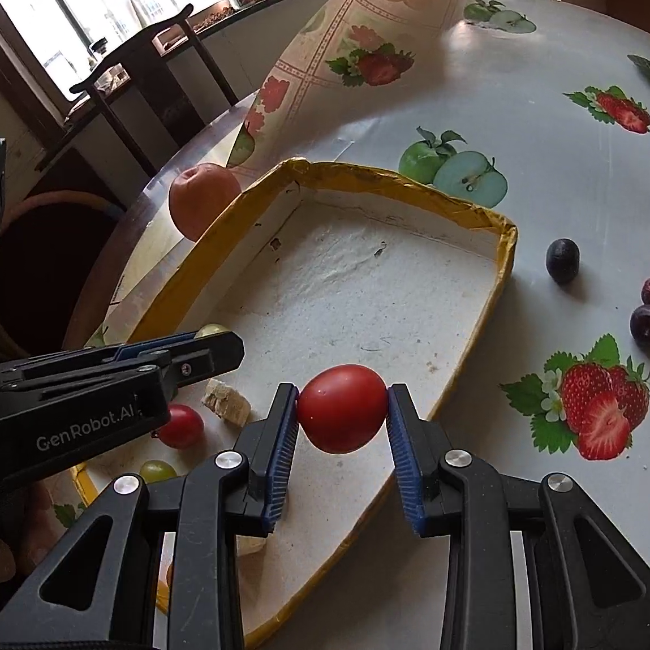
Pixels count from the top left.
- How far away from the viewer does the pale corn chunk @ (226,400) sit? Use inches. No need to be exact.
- Looks like 7 in.
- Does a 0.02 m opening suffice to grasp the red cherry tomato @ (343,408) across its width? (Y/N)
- N
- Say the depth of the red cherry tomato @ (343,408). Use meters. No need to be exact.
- Around 0.11 m.
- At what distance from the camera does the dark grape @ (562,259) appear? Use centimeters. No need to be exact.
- Approximately 18 cm.
